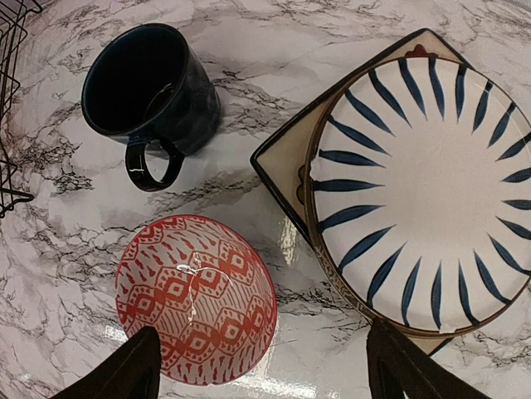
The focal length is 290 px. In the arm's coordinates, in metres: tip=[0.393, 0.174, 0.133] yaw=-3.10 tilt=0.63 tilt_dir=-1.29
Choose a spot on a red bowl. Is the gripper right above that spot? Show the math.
Red bowl: pixel (192, 282)
Spot straight below the gripper: (281, 303)
Offset right in the picture: about -0.076 m
Offset up in the picture: about 0.004 m
Picture right, in the arm's axes = (cos(yaw), sin(yaw)) = (cos(-3.10), sin(-3.10)) = (-0.999, -0.042)
Picture up, in the arm's axes = (-sin(yaw), cos(yaw)) = (0.042, -0.999)
Move = offset right * picture right + offset up * picture up = -0.076 * (-0.999, -0.042) + 0.004 * (0.042, -0.999) = (0.076, -0.001) m
New position = tip + move = (0.393, 0.174) + (0.076, -0.001) = (0.469, 0.173) m
Length of the move = sqrt(0.076^2 + (-0.001)^2) = 0.076 m
Lined up (within 0.02 m)? 0.076 >= 0.02, so no
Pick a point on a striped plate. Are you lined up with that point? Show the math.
Striped plate: pixel (419, 194)
Spot straight below the gripper: (281, 303)
Offset right in the picture: about 0.097 m
Offset up in the picture: about 0.064 m
Picture right, in the arm's axes = (cos(yaw), sin(yaw)) = (cos(-3.10), sin(-3.10)) = (-0.999, -0.042)
Picture up, in the arm's axes = (-sin(yaw), cos(yaw)) = (0.042, -0.999)
Move = offset right * picture right + offset up * picture up = 0.097 * (-0.999, -0.042) + 0.064 * (0.042, -0.999) = (-0.094, -0.068) m
New position = tip + move = (0.393, 0.174) + (-0.094, -0.068) = (0.299, 0.106) m
Length of the move = sqrt((-0.094)^2 + (-0.068)^2) = 0.116 m
Lined up (within 0.02 m)? 0.116 >= 0.02, so no
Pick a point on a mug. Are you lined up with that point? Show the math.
Mug: pixel (148, 89)
Spot straight below the gripper: (281, 303)
Offset right in the picture: about -0.118 m
Offset up in the picture: about 0.172 m
Picture right, in the arm's axes = (cos(yaw), sin(yaw)) = (cos(-3.10), sin(-3.10)) = (-0.999, -0.042)
Picture up, in the arm's axes = (-sin(yaw), cos(yaw)) = (0.042, -0.999)
Move = offset right * picture right + offset up * picture up = -0.118 * (-0.999, -0.042) + 0.172 * (0.042, -0.999) = (0.125, -0.167) m
New position = tip + move = (0.393, 0.174) + (0.125, -0.167) = (0.518, 0.007) m
Length of the move = sqrt(0.125^2 + (-0.167)^2) = 0.209 m
Lined up (within 0.02 m)? 0.209 >= 0.02, so no
